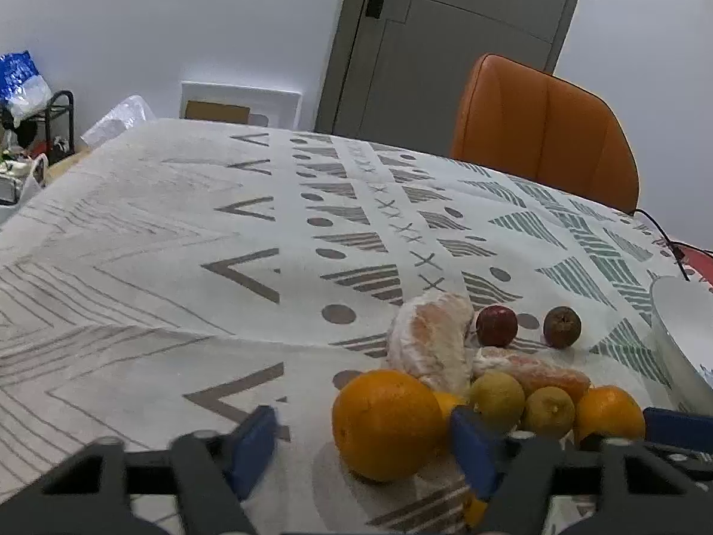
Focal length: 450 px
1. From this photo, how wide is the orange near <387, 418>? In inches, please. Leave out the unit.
1.5
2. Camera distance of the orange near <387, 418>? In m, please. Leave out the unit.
0.147
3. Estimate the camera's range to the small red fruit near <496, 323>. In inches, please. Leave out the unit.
9.4
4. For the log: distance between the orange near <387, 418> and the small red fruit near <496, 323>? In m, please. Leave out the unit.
0.117
